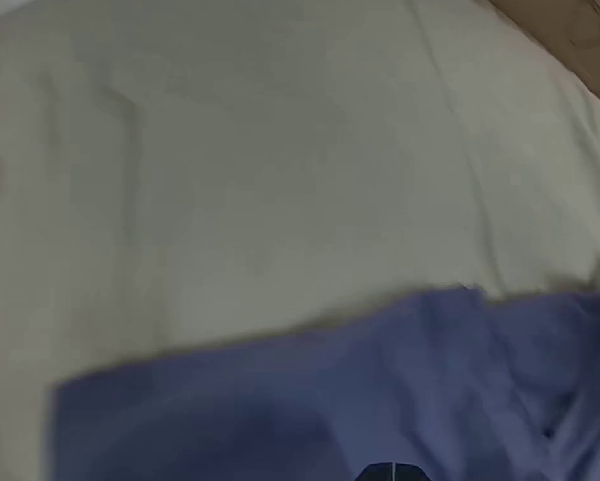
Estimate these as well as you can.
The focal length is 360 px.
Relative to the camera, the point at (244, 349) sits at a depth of 6.5 inches.
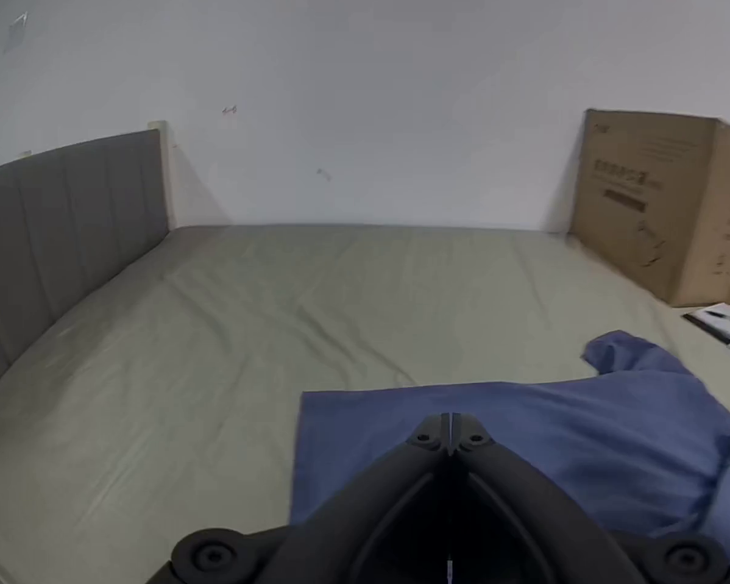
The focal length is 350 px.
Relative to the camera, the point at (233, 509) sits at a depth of 12.1 inches.
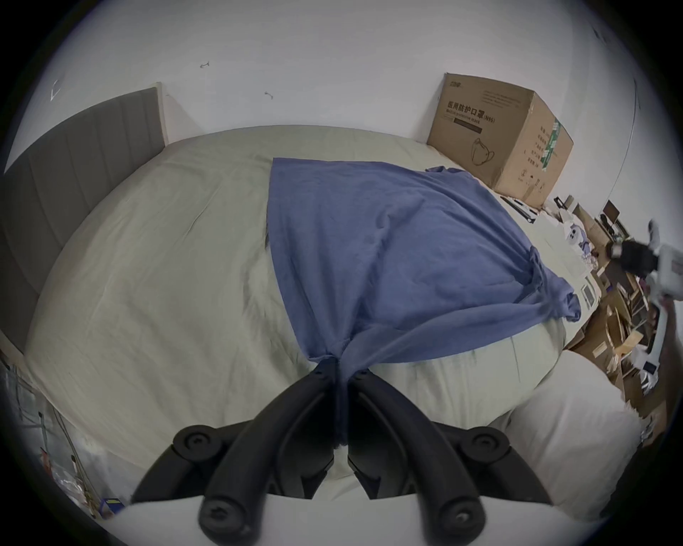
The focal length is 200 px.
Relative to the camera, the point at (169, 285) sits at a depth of 7.0 inches.
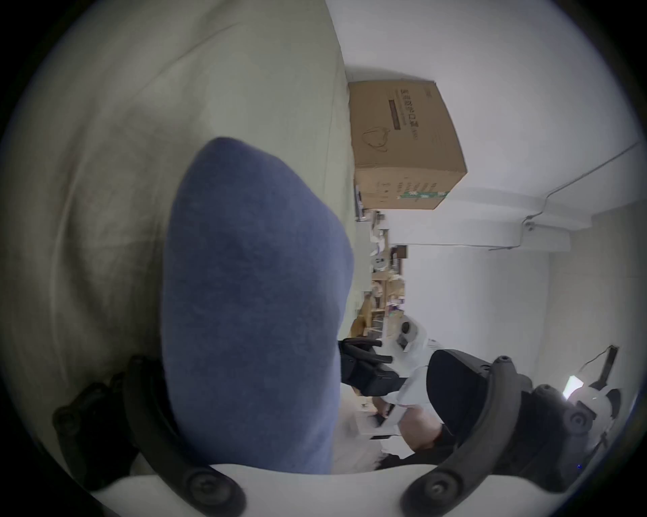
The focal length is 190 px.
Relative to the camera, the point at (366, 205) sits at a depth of 44.0 inches.
